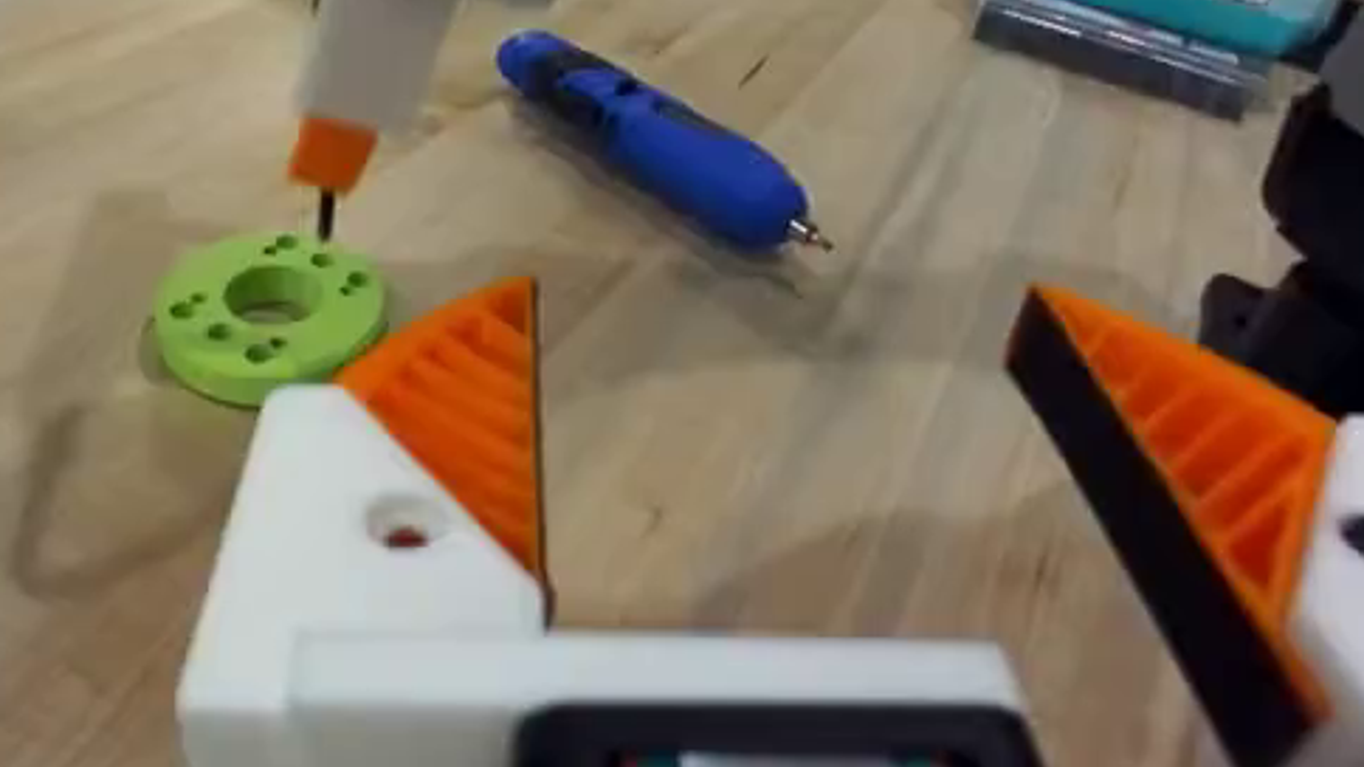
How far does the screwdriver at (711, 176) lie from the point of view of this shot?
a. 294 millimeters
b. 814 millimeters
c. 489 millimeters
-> c
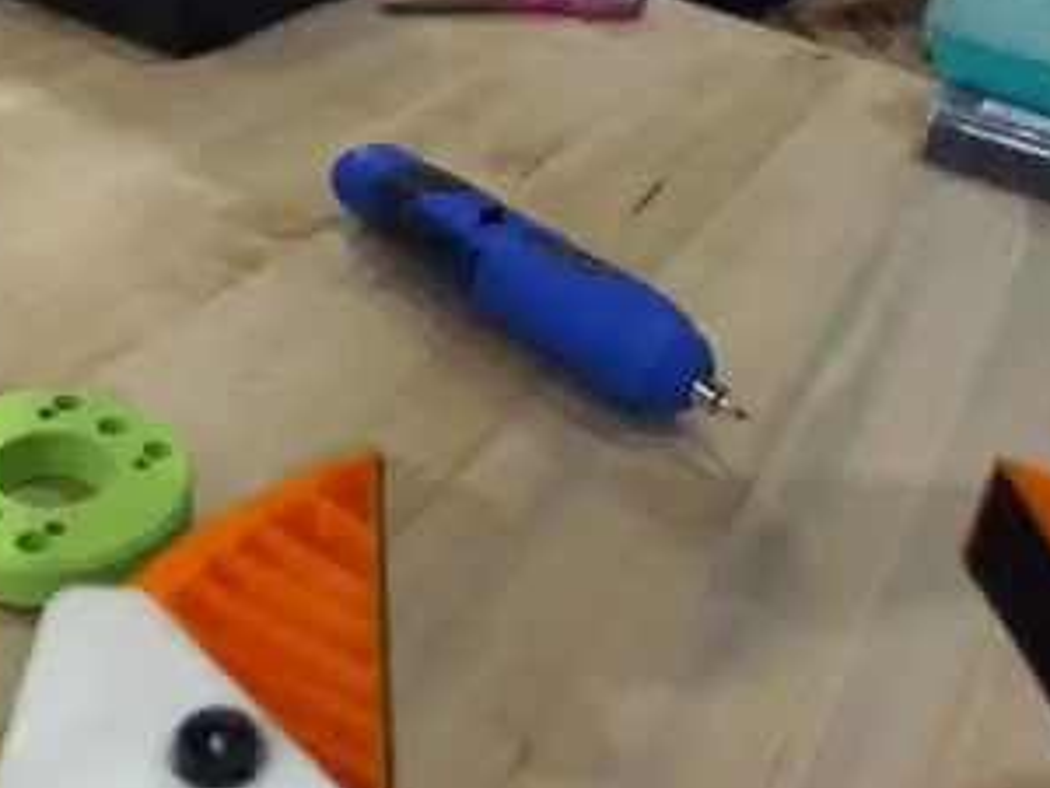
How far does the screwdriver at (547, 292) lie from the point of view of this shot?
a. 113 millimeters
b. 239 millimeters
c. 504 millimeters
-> c
